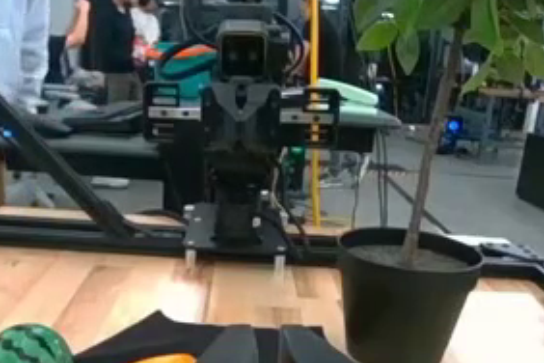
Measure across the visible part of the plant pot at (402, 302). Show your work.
Real size ≈ 9.0 cm
Opposite edges: (345, 294), (459, 309)
Apparent size = sqrt((459 - 345)^2 + (309 - 294)^2) = 115 px
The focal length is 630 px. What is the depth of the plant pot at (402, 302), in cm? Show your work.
Depth = focal length * real size / apparent size = 630 * 9.0 / 115 = 49.3 cm
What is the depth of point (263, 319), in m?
0.610
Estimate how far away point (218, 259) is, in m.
0.768
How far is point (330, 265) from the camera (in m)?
0.772
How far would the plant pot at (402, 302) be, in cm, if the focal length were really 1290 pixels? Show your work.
Depth = focal length * real size / apparent size = 1290 * 9.0 / 115 = 101.0 cm
